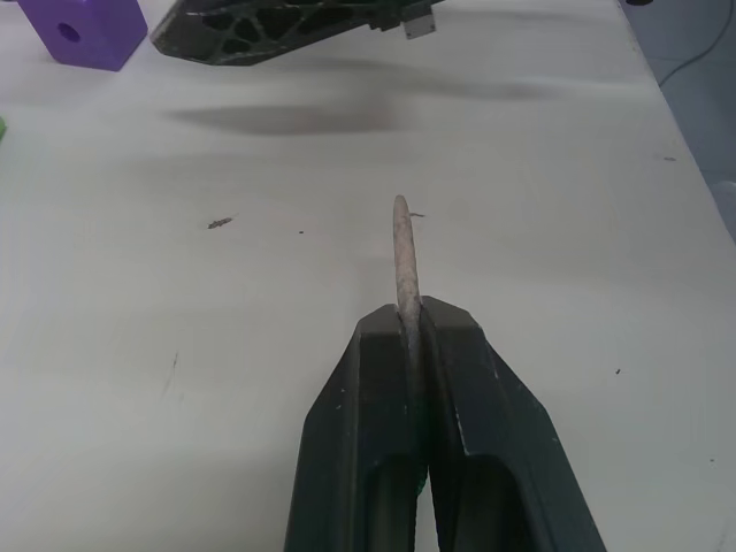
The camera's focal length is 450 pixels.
the point at (319,428)/the point at (113,521) closer to camera:
point at (319,428)
the point at (107,22)–the point at (29,109) distance (cm):
4.4
range to the point at (175,208) (cm):
13.9
the point at (29,109) distance from viewpoint (cm):
16.7
line length the point at (319,428) to the point at (62,21) (cm):
18.5
the point at (107,22) depth estimate (cm):
16.7
range to the point at (68,28) (cm):
17.1
